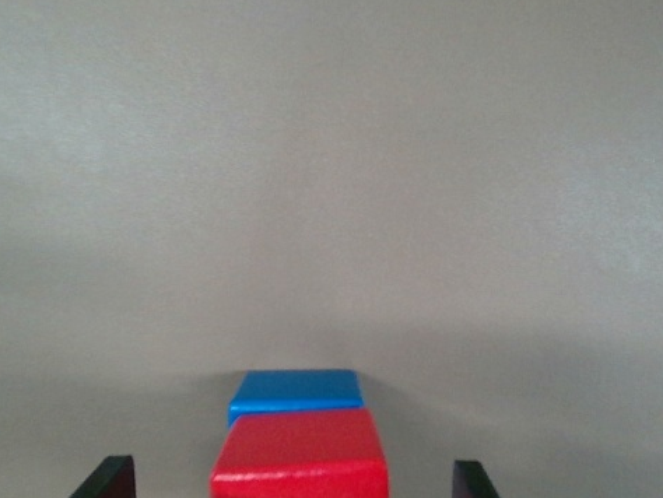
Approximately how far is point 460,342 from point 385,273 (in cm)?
4.6

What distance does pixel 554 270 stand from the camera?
240mm

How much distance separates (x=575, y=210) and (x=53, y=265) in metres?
0.231

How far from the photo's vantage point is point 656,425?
0.793 ft

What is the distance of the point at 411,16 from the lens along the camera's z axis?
0.237m

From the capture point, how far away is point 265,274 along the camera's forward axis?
237 mm

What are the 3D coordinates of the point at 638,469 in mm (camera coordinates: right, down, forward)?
(142, 102, 242)

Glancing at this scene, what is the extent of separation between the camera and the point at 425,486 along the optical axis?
24.0cm

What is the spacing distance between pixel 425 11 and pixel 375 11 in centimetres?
2.2

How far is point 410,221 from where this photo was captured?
0.782ft

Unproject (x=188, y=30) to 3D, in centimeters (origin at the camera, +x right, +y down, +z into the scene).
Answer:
(-6.1, -9.3, 23.5)

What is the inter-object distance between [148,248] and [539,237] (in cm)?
17.2

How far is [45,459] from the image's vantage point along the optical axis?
237 millimetres

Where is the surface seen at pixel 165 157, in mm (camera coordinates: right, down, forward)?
(-71, -39, 236)

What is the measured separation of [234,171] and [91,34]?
0.084 meters

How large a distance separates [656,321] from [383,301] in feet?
0.408

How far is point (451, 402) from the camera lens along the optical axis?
240 mm

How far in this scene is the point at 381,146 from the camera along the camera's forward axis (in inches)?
9.35
